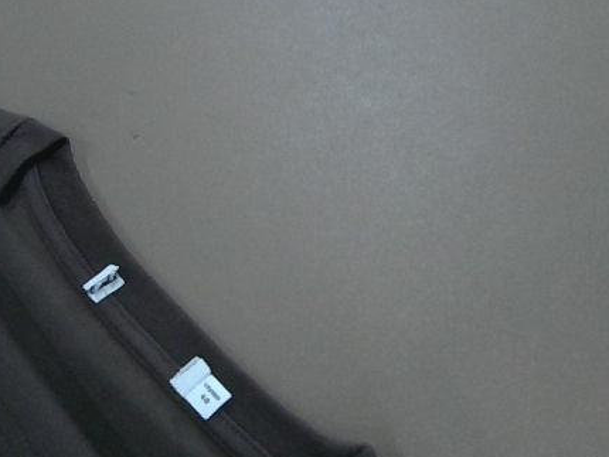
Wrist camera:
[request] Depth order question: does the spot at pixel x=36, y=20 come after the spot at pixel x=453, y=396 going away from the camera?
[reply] yes
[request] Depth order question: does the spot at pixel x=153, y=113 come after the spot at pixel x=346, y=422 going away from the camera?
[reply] yes
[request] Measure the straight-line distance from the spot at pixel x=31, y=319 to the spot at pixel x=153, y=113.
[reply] approx. 9.5cm
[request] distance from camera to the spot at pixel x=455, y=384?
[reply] approx. 22.4cm
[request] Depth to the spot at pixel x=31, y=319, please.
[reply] approx. 24.0cm
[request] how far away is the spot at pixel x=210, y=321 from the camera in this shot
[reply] approx. 23.7cm
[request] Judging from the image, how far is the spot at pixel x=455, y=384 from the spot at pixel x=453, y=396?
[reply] approx. 0.4cm
